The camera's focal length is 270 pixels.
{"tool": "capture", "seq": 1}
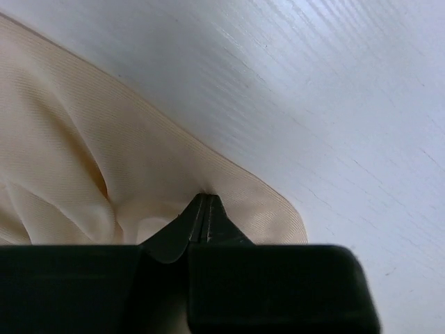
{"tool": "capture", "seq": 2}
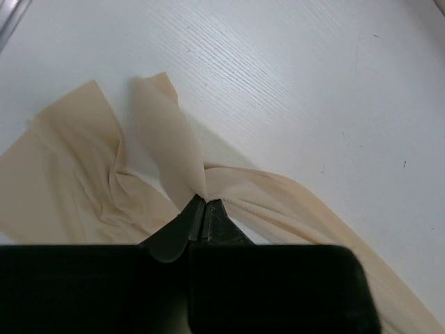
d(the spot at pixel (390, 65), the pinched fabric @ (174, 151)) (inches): 12.3
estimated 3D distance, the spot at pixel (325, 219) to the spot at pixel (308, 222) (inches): 1.1
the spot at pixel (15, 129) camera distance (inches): 12.0
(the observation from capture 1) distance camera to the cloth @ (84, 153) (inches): 5.2
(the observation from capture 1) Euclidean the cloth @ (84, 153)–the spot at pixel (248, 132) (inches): 3.1
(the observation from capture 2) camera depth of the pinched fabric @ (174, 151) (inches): 13.5
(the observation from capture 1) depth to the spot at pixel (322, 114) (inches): 4.7
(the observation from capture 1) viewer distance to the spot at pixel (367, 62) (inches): 4.2
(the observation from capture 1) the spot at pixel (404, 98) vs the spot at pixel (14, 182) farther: spot at pixel (14, 182)
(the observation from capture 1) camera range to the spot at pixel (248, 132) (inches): 4.9
